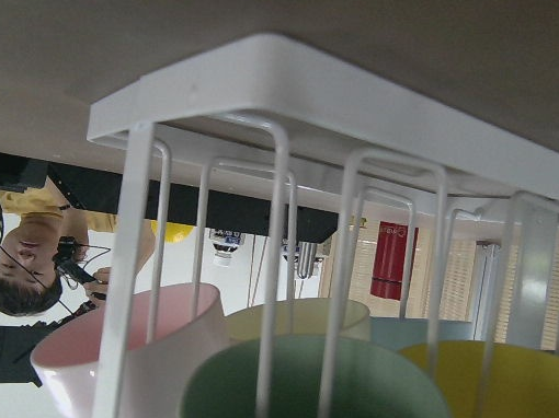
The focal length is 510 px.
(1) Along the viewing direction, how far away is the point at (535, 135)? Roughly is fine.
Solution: Approx. 6in.
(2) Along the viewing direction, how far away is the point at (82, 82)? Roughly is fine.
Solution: Approx. 6in.
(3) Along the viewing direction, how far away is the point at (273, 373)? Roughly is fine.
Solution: Approx. 7in.
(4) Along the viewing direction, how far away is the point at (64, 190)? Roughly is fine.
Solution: Approx. 22in.
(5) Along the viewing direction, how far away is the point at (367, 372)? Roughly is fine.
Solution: Approx. 7in.
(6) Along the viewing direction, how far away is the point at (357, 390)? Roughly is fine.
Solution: Approx. 7in.
